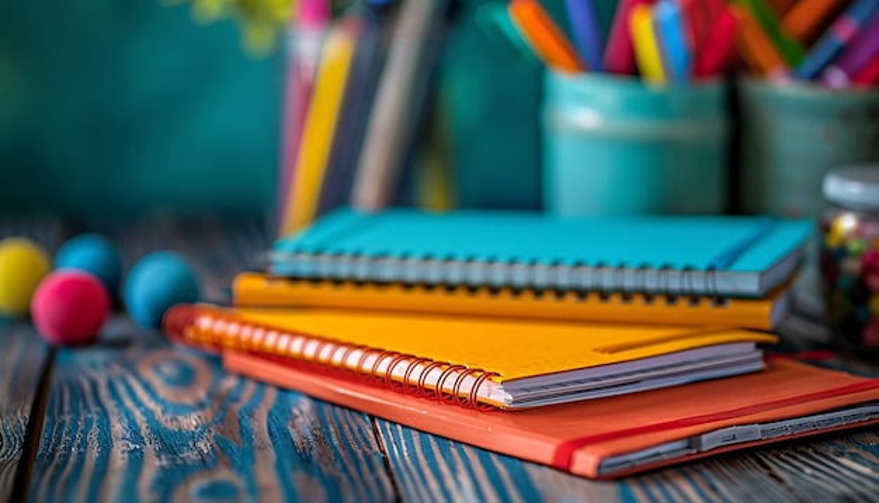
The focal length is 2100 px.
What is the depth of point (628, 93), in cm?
88.3
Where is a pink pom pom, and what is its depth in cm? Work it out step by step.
Location: (69, 308)
Edges: (37, 329), (103, 285)
Size in the image = sqrt((103 - 37)**2 + (329 - 285)**2) = 79 px
Physical size ~ 3.1 cm
Depth = focal length * physical size / size in the image = 2100 * 3.1 / 79 = 82.4 cm
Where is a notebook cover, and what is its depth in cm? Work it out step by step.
Location: (468, 339)
Edges: (164, 326), (775, 339)
Size in the image = sqrt((775 - 164)**2 + (339 - 326)**2) = 611 px
Physical size ~ 22.2 cm
Depth = focal length * physical size / size in the image = 2100 * 22.2 / 611 = 76.3 cm
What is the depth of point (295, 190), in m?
0.95
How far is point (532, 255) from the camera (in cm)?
81.2
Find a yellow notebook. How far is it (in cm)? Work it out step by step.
Location: (476, 351)
Edges: (169, 335), (758, 368)
Size in the image = sqrt((758 - 169)**2 + (368 - 335)**2) = 590 px
Physical size ~ 21.1 cm
Depth = focal length * physical size / size in the image = 2100 * 21.1 / 590 = 75.1 cm
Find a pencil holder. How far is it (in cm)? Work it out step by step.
Location: (632, 146)
Edges: (544, 139), (726, 153)
Size in the image = sqrt((726 - 544)**2 + (153 - 139)**2) = 183 px
Physical size ~ 7.8 cm
Depth = focal length * physical size / size in the image = 2100 * 7.8 / 183 = 89.5 cm
